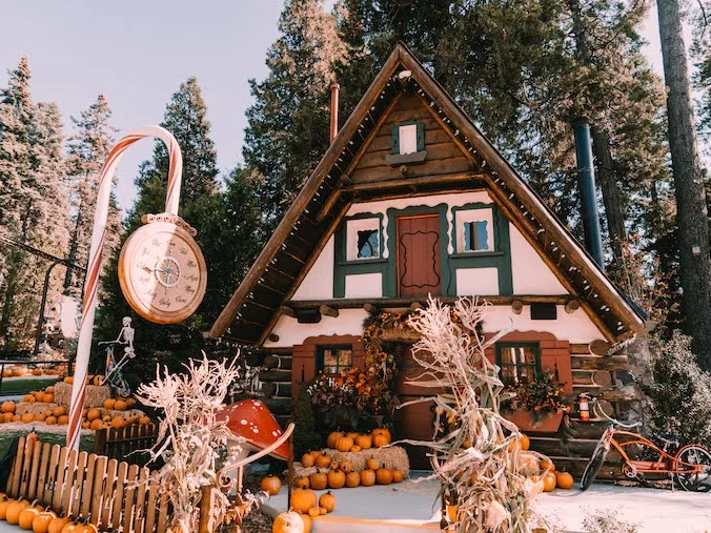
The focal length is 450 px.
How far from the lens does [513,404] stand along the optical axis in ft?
26.2

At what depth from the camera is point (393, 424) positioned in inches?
345

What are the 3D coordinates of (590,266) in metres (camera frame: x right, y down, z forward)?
(3.90, 0.00, 7.59)

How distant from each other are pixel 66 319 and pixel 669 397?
18091 mm

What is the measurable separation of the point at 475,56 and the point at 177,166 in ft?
40.6

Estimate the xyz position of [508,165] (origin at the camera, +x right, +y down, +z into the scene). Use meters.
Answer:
(2.76, -1.83, 8.23)

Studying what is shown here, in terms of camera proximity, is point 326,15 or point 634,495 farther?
point 326,15

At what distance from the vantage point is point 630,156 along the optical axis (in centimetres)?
1602

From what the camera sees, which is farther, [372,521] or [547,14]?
[547,14]

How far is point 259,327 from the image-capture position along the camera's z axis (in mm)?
10024

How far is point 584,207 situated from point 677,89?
6.36 meters

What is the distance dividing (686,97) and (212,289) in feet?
52.7

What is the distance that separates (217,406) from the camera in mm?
3815

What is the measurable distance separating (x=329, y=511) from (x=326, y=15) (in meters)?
22.0

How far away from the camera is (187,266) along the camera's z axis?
5882 millimetres

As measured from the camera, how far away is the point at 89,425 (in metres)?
10.4

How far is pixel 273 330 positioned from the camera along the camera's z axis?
10054 millimetres

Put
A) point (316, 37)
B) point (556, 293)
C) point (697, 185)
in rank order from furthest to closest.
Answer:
point (316, 37), point (697, 185), point (556, 293)

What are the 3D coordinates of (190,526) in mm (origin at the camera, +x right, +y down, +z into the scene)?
(-1359, 2143, 3710)

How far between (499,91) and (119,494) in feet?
46.8

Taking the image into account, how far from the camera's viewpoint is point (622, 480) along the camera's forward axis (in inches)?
310

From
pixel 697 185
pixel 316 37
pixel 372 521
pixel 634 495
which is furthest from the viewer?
pixel 316 37

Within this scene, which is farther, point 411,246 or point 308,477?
point 411,246
